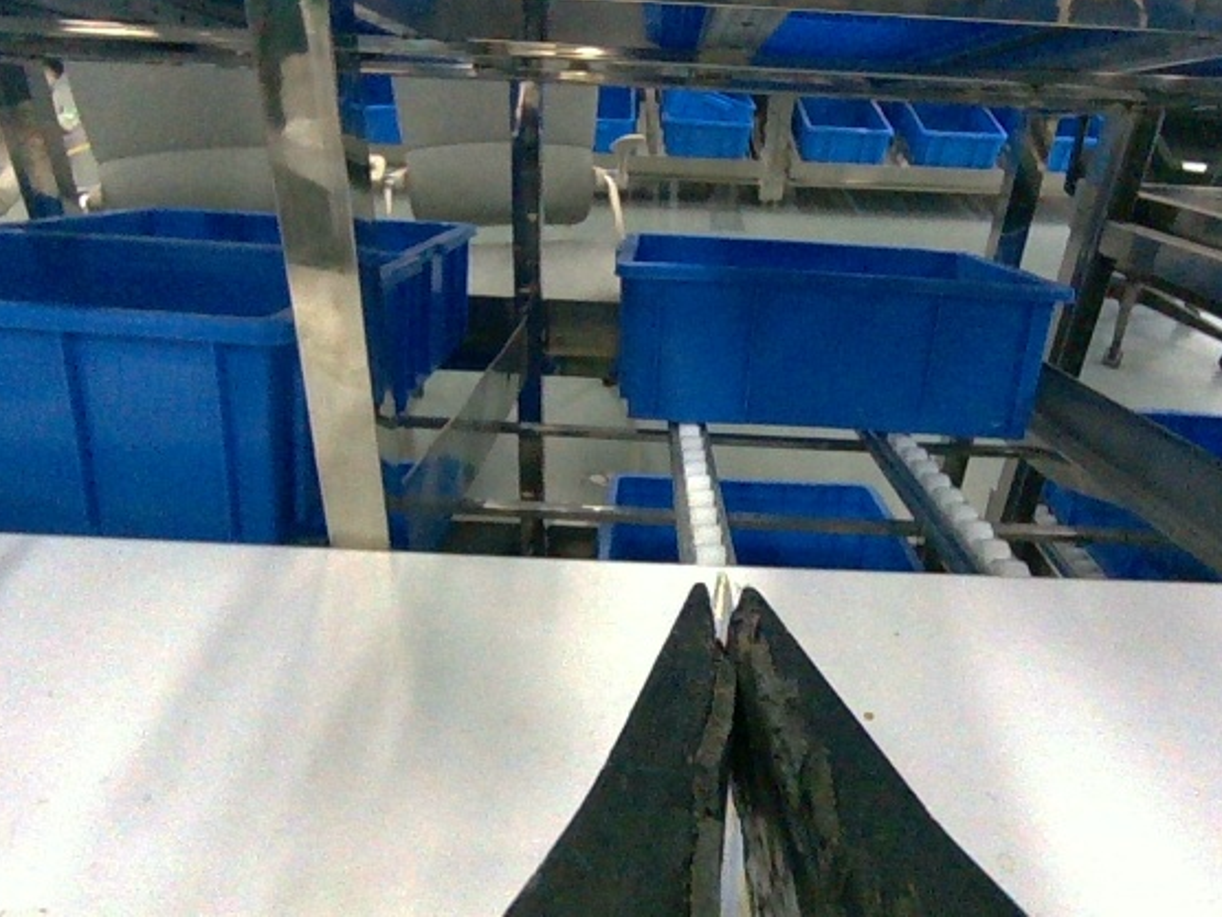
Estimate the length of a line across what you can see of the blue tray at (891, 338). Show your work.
Actual size ≈ 43.3 cm
Edges: (623, 325), (1043, 346)
Size in pixels = √((1043 - 623)² + (346 - 325)²) = 421 px
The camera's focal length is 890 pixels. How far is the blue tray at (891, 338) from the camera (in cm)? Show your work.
Distance = focal length · actual size / size in pixels = 890 · 43.3 / 421 = 91.5 cm
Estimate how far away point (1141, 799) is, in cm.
39.6
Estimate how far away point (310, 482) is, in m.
0.617
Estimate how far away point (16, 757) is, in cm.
39.5
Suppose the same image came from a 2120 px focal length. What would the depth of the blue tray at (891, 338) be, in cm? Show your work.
Distance = focal length · actual size / size in pixels = 2120 · 43.3 / 421 = 218.0 cm
